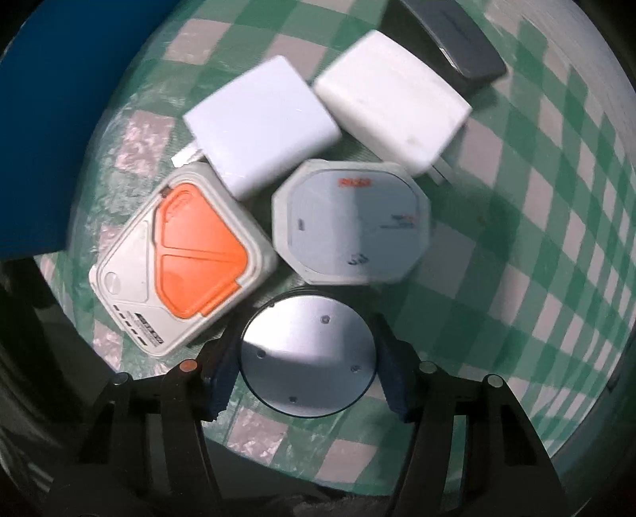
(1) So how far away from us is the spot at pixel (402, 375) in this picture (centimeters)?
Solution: 7.0 cm
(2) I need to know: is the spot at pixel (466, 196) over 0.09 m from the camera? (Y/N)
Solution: Y
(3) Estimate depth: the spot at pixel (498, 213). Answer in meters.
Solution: 0.123 m
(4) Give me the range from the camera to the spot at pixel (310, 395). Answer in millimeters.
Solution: 93 mm
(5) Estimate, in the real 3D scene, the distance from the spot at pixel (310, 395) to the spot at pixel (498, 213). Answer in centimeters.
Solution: 15.4 cm
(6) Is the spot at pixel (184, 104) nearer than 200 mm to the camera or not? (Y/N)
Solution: Y
